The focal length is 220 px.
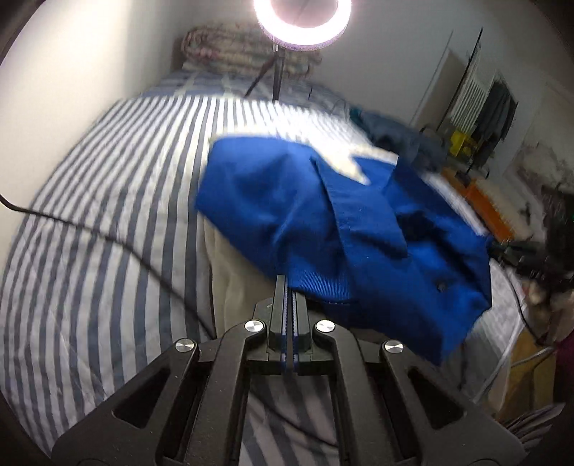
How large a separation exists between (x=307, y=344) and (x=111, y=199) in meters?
0.251

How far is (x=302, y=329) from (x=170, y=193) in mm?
220

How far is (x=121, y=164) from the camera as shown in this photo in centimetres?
23.6

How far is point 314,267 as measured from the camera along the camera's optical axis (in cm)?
12.0

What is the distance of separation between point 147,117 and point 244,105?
0.844 ft

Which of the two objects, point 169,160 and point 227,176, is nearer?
point 227,176

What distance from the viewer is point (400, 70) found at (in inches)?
63.40

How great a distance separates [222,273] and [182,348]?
0.098m

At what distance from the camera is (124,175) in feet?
0.732

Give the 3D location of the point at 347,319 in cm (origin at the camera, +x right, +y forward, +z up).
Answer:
(3.4, 11.3, -5.2)

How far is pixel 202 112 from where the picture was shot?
420mm

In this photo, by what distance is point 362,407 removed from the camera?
4.0cm

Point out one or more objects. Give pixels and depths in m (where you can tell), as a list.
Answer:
- cable [111,238]
- striped bed [107,200]: 0.189 m

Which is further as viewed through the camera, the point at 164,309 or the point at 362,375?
the point at 164,309

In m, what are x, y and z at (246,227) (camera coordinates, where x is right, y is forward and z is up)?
(-0.027, 0.143, 0.001)

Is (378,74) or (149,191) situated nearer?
(149,191)

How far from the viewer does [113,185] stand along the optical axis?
20.7 cm

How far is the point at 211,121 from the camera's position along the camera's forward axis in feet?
1.291
